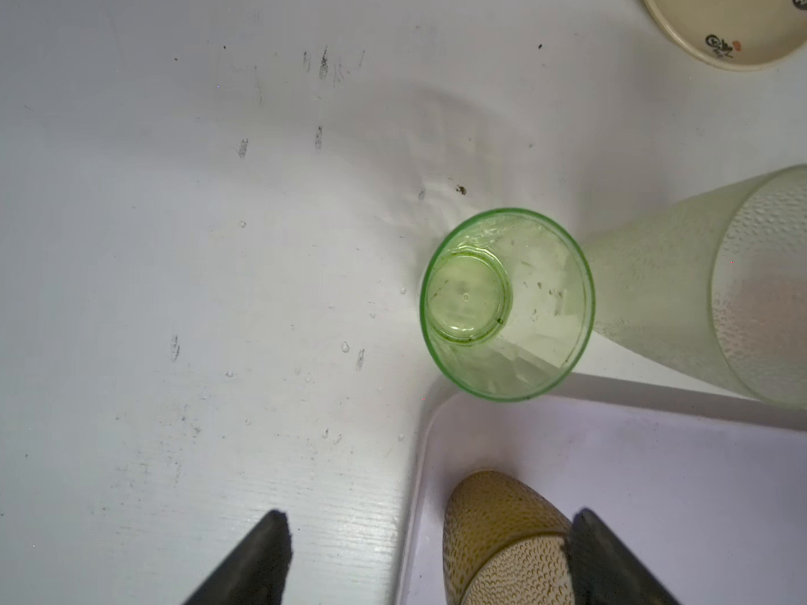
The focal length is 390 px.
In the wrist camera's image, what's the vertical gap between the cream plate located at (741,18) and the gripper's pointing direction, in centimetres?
up by 13.1 cm
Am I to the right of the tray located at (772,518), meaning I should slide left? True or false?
false
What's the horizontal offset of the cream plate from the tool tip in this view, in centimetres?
right by 19.9 cm
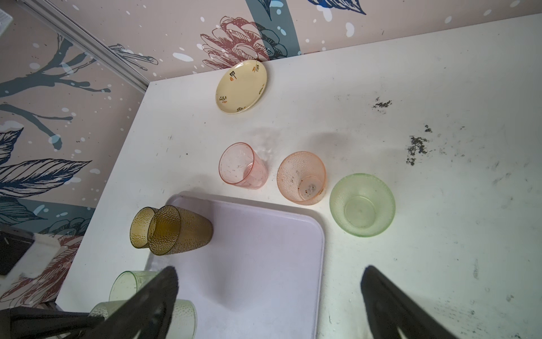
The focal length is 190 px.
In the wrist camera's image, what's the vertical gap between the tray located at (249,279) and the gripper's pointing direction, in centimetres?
down by 22.7 cm
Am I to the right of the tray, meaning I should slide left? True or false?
true
